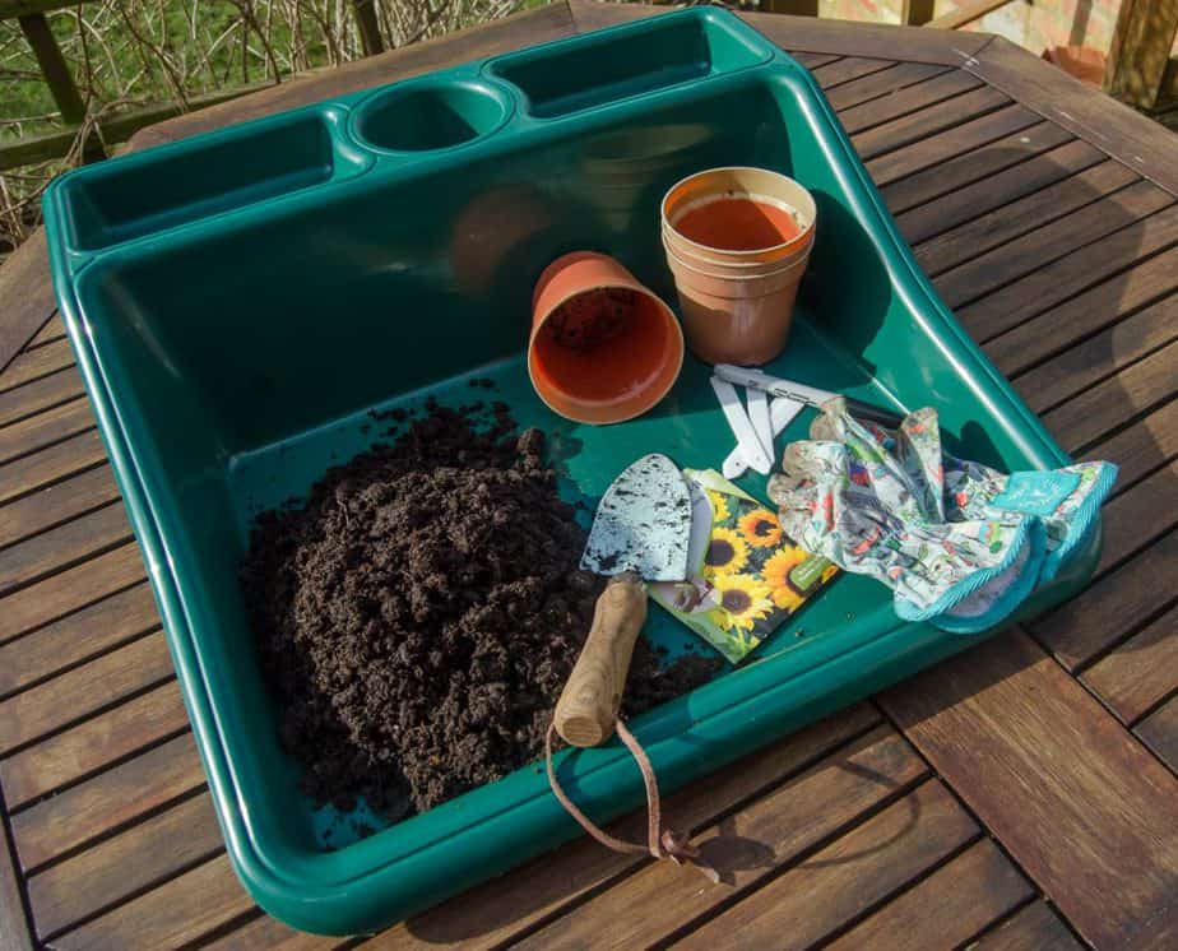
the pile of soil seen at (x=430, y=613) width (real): 24.3 cm
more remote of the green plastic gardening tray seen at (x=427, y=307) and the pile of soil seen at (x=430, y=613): the green plastic gardening tray
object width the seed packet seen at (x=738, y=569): 10.9 cm
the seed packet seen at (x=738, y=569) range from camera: 87.8 cm
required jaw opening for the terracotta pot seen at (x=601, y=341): 10.8 cm
